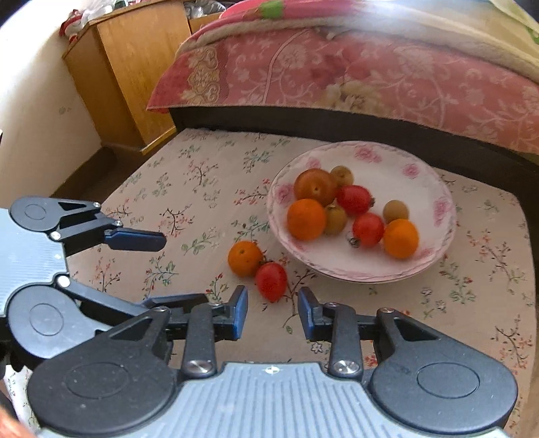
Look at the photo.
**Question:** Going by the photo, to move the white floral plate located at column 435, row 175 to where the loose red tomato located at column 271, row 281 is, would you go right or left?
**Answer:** Left

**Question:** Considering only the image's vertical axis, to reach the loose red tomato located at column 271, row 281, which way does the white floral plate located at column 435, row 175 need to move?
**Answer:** Down

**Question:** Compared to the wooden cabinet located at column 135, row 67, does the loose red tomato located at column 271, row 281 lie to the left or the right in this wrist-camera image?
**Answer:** Right

